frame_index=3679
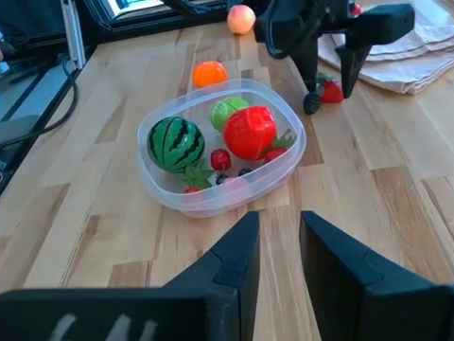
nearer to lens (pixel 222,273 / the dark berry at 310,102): Pixel 222,273.
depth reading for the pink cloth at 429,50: 41cm.
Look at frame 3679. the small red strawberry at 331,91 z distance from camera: 38cm.
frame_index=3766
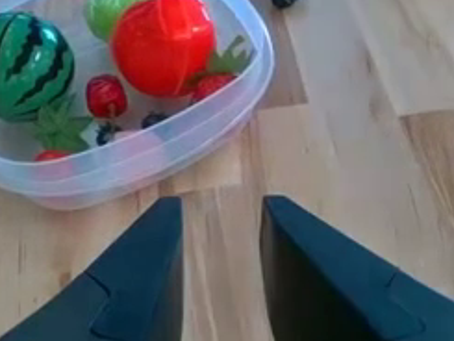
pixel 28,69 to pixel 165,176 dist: 9cm.
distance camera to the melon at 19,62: 29cm.
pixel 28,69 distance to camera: 29cm.
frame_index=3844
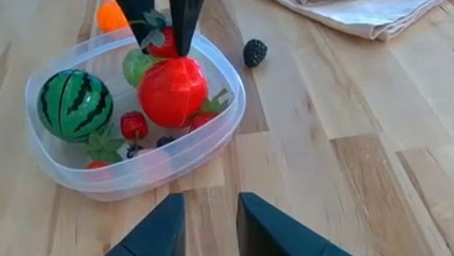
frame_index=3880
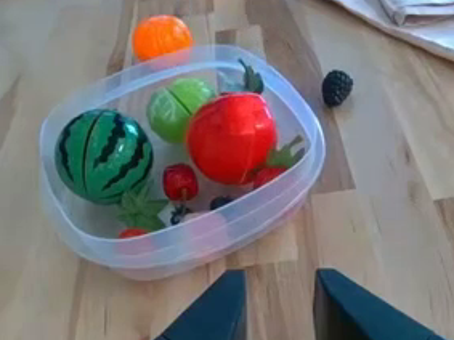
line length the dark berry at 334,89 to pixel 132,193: 17cm.
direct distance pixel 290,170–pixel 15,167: 23cm.
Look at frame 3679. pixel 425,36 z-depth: 43cm.
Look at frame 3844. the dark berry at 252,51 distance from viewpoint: 39cm.
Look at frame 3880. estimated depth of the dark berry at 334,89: 39cm.
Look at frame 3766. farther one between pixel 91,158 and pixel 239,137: Pixel 239,137.
